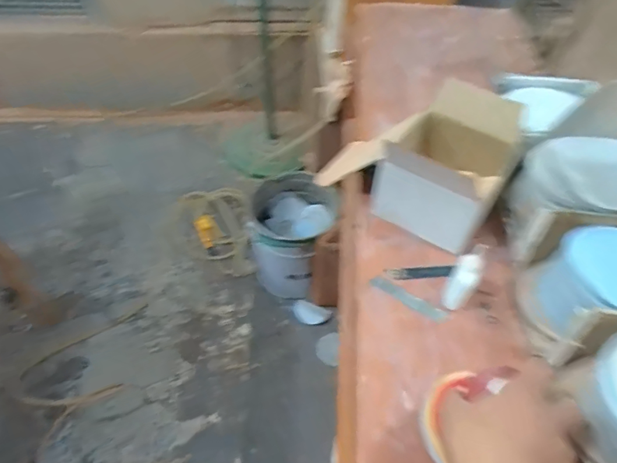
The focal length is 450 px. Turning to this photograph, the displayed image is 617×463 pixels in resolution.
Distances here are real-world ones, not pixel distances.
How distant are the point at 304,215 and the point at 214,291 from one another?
1.392 feet

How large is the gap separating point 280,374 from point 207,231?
0.641 m

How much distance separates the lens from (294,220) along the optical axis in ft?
5.119

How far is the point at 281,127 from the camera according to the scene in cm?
212.1

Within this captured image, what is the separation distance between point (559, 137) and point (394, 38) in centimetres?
46.2

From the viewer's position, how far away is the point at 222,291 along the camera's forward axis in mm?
1588

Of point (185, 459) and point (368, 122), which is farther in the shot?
point (185, 459)

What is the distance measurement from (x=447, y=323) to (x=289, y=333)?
1.015 m

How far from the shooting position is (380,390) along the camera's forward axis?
481 millimetres

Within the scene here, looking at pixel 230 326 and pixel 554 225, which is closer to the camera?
pixel 554 225

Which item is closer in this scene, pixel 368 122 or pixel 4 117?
pixel 368 122

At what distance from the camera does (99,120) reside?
211.9 centimetres

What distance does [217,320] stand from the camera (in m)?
1.524

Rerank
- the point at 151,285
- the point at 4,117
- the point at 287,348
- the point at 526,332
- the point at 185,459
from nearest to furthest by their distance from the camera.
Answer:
the point at 526,332, the point at 185,459, the point at 287,348, the point at 151,285, the point at 4,117

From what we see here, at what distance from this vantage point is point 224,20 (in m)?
1.876

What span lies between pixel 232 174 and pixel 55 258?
0.793 metres

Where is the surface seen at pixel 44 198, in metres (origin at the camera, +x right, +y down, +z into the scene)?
(-1.066, -0.133, 1.759)

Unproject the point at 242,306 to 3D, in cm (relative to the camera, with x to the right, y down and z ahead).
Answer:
(-23.2, 26.3, 155.6)

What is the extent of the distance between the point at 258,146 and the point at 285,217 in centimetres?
66.5

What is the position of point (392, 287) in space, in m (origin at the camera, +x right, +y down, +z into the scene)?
(0.104, 0.070, 0.558)

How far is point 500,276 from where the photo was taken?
569 mm

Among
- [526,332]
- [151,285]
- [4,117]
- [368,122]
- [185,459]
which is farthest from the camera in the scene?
[4,117]

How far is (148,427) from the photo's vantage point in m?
1.313
